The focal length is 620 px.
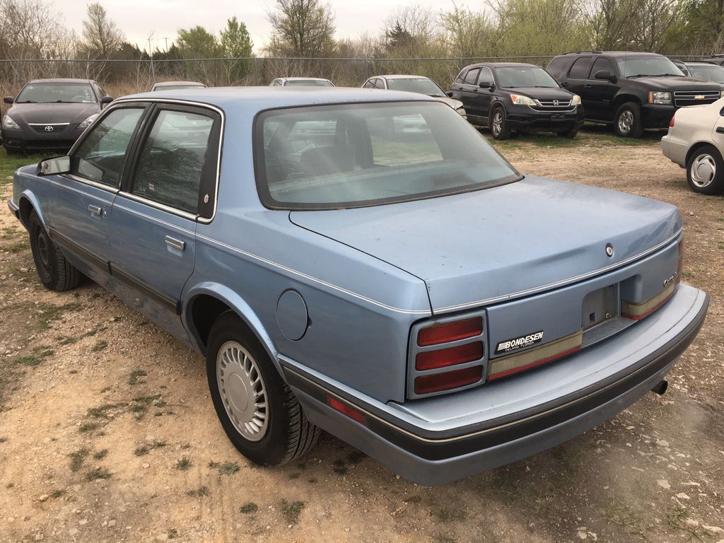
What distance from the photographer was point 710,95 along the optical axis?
13.0 meters

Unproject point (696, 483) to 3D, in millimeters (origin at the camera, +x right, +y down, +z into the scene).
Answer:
(1431, 907, 2668)

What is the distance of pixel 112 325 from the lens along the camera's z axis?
14.5 feet

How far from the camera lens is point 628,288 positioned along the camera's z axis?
2490 millimetres

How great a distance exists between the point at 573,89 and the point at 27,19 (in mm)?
22319

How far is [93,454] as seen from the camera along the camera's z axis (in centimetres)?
294

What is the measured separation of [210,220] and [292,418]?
3.05 feet

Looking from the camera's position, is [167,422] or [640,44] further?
[640,44]

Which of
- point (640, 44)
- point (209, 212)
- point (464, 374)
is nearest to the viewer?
point (464, 374)

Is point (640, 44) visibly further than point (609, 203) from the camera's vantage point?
Yes

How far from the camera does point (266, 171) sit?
107 inches

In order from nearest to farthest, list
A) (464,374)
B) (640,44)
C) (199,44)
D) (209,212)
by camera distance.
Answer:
1. (464,374)
2. (209,212)
3. (640,44)
4. (199,44)

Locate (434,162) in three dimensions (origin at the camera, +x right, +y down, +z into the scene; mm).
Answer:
(364, -549, 3127)

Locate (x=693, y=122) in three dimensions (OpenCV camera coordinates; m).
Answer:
(4.21, -1.89, 7.90)

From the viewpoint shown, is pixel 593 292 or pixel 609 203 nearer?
pixel 593 292

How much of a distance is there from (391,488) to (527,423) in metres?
0.90

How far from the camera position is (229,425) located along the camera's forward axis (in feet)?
9.63

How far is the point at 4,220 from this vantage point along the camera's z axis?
24.7 feet

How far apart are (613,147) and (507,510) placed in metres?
12.1

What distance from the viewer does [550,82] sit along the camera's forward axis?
14.1m

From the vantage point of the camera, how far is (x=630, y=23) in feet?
96.7

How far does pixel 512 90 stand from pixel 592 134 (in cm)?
258

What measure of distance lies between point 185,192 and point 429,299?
1.56 m
